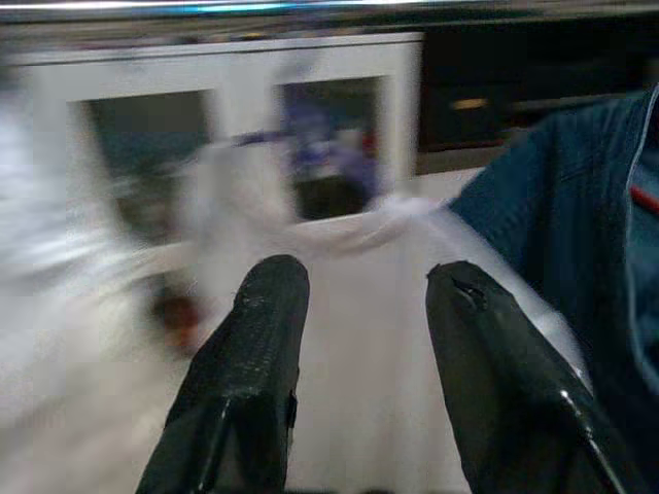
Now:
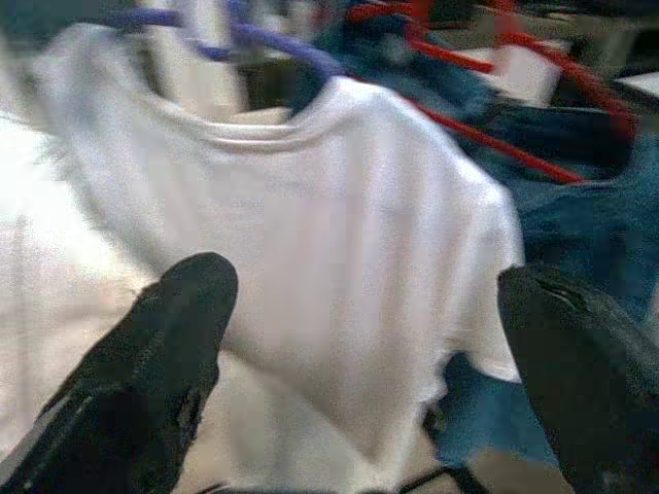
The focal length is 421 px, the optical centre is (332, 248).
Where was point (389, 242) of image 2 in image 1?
hidden
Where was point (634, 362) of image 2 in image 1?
on the gripper
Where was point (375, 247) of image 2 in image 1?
hidden
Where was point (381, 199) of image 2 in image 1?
hidden
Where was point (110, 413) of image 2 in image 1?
on the gripper
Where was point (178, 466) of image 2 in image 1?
on the gripper
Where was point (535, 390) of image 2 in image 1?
on the gripper
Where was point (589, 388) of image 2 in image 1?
on the gripper
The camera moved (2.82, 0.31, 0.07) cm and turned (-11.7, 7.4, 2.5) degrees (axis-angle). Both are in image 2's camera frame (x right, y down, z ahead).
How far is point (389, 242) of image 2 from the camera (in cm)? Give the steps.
Same point in image 1: hidden, so can't triangulate
Depth ≈ 28.9 cm
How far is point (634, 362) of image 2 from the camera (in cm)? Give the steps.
Same point in image 1: it moves with the camera, so can't triangulate
Depth ≈ 6.3 cm
